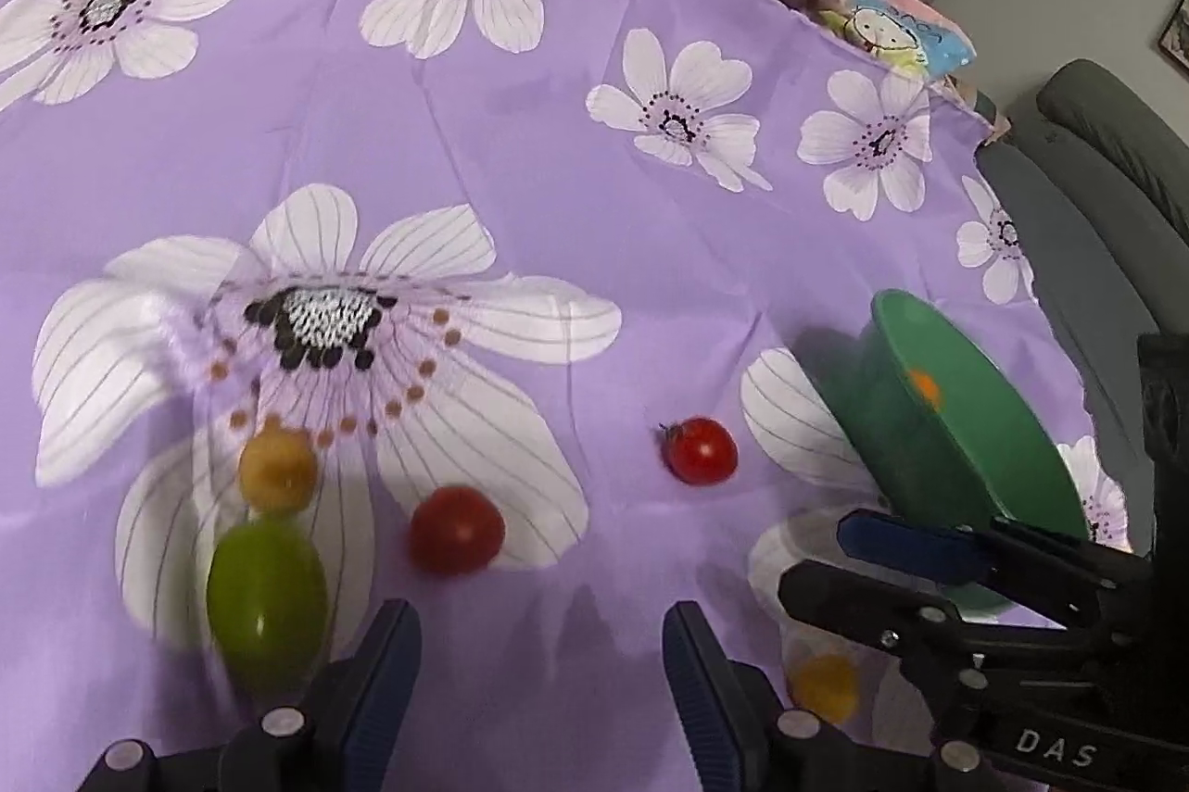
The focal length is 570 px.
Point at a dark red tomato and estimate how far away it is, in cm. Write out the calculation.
Position in the image: (456, 531)
Edges: (410, 530), (504, 530)
Size in pixels = 504 - 410 = 94 px
True size: about 2.8 cm
Distance = focal length * true size / size in pixels = 570 * 2.8 / 94 = 17.0 cm
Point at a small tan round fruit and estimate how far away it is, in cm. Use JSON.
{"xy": [276, 464], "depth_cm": 15.2}
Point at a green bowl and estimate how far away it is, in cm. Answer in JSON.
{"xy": [951, 444], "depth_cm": 19.3}
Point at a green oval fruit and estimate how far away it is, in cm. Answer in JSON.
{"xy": [266, 582], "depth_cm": 12.4}
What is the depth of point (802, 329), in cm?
35.3
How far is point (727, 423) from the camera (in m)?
0.251
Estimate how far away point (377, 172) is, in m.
0.283
